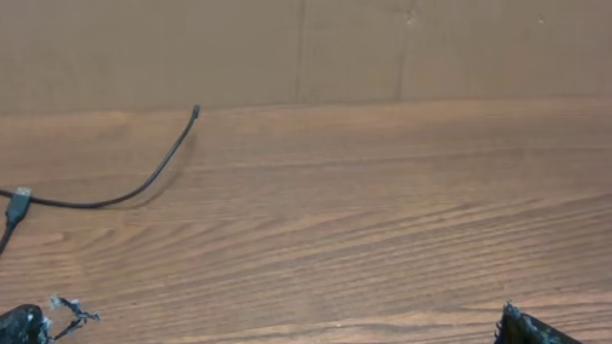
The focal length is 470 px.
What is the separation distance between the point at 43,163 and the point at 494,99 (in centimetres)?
60.4

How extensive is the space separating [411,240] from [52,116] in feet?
1.491

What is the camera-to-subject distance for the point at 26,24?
51.5 centimetres

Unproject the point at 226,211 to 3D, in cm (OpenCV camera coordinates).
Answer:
(-7.1, 3.6, 41.4)

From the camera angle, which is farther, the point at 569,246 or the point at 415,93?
the point at 415,93

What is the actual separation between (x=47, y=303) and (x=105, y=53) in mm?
345

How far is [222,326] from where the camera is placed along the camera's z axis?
0.305 meters

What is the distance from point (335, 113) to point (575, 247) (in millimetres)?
318

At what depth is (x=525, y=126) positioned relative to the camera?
2.041 feet

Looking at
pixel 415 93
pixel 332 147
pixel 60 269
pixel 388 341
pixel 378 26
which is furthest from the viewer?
pixel 415 93

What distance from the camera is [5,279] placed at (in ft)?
1.063

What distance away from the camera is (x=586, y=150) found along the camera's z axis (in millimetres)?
570

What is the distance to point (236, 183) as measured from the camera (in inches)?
17.92

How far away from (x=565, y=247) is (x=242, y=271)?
273 millimetres

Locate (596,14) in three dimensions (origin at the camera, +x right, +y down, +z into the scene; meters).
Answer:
(0.413, -0.224, 0.679)

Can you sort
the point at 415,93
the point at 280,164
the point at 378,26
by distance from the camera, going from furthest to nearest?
the point at 415,93 > the point at 378,26 > the point at 280,164

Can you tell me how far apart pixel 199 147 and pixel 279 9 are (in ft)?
0.670

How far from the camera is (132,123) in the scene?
554 mm

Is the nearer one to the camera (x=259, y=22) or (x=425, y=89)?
(x=259, y=22)

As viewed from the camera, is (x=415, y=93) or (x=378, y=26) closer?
(x=378, y=26)

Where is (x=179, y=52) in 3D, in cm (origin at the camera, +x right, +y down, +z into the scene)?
(-15.8, -15.0, 57.0)

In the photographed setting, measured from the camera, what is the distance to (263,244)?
1.242 feet

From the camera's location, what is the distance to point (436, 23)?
2.070 ft
